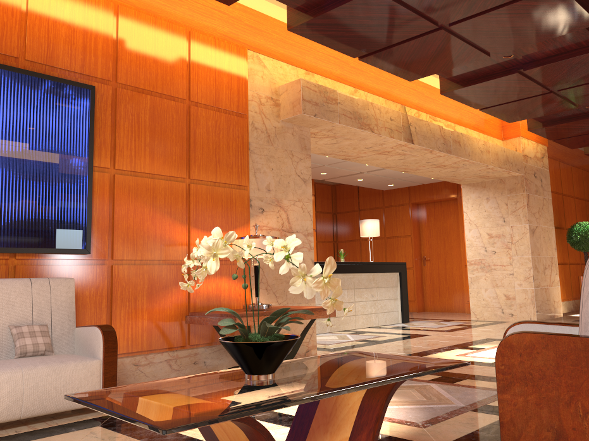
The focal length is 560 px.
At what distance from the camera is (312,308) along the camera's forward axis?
5390 mm

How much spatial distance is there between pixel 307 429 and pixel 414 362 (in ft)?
1.84

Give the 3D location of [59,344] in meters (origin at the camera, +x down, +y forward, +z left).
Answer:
(0.90, 4.14, 1.72)

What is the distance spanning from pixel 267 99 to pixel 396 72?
1.57 m

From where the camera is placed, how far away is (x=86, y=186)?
4687mm

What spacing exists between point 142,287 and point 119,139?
1336mm

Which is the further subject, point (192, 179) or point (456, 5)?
point (192, 179)

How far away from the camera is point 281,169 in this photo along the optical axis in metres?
6.51

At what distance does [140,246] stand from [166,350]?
0.98 m

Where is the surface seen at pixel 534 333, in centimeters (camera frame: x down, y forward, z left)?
(54, 272, -116)

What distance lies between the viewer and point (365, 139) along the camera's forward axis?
7.61 meters

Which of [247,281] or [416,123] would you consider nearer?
[247,281]

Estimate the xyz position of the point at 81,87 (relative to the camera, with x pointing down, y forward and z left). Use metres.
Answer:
(-1.13, 4.72, 1.81)

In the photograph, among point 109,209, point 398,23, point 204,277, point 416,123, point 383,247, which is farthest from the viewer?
point 383,247

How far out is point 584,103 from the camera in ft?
26.3

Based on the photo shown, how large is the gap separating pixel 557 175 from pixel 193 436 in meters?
11.9

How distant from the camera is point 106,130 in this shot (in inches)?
193

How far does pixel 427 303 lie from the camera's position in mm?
13903

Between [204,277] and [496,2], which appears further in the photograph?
[496,2]

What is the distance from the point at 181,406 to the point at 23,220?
3.09 metres

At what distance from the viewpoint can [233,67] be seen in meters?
6.05

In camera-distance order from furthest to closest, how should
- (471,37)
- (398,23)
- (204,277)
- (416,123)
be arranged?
(416,123) → (471,37) → (398,23) → (204,277)

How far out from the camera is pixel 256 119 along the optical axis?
20.6ft
